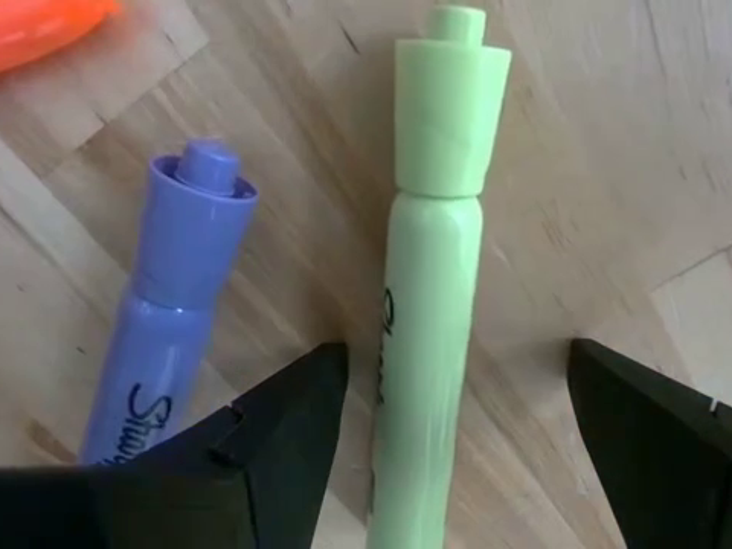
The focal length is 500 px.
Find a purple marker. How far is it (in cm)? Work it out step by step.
Location: (170, 305)
Edges: (124, 295), (212, 317)
Span in pixels = sqrt((212 - 124)**2 + (317 - 295)**2) = 91 px
True span ~ 1.4 cm
Depth = focal length * true span / span in pixels = 500 * 1.4 / 91 = 7.7 cm
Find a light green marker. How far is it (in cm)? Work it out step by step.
Location: (427, 275)
Edges: (385, 275), (476, 280)
Span in pixels = sqrt((476 - 385)**2 + (280 - 275)**2) = 91 px
True span ~ 1.4 cm
Depth = focal length * true span / span in pixels = 500 * 1.4 / 91 = 7.7 cm
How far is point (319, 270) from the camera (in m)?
0.092
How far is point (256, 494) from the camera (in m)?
0.062
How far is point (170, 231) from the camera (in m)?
0.075
